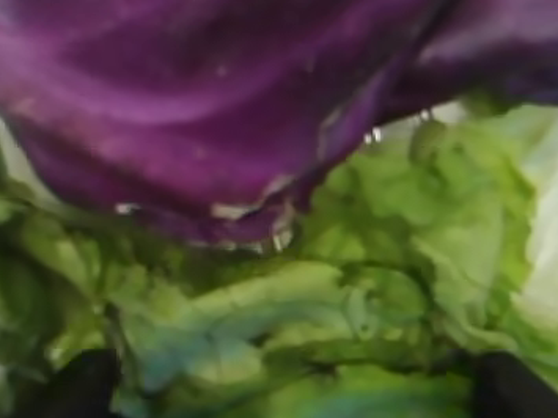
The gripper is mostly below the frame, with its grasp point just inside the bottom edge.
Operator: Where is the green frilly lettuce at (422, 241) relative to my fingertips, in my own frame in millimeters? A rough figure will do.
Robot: 18 millimetres right, 28 millimetres up and 2 millimetres forward.
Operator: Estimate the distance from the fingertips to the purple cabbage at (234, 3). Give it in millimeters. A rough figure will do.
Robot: 62 millimetres away.
